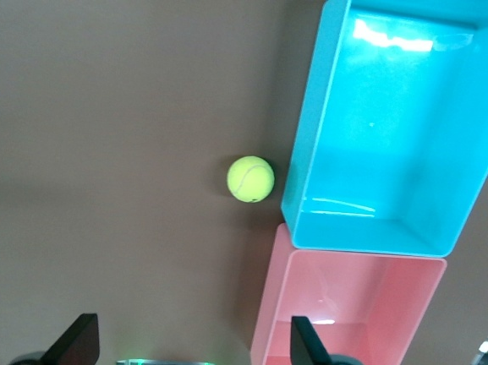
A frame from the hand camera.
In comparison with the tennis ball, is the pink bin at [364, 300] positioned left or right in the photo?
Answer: Right.
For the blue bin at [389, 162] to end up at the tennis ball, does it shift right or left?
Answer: Left.
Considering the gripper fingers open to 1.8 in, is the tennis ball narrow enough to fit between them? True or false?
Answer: False.
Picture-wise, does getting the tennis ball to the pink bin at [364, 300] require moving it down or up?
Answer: Down.
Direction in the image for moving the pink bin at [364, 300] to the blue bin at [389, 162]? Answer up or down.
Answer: Up.
